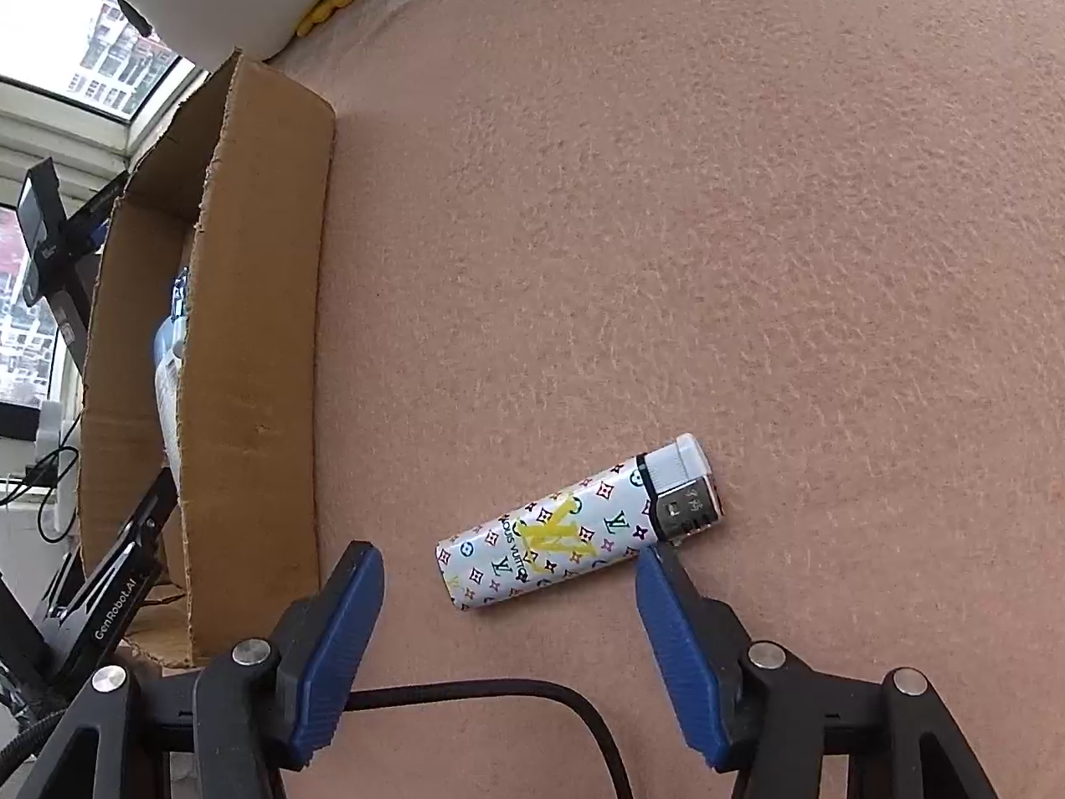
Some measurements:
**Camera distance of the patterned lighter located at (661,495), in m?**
Close to 0.112 m.

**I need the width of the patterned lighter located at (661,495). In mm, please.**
My estimate is 21 mm.

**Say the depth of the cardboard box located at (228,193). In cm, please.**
The cardboard box located at (228,193) sits about 16.0 cm away.

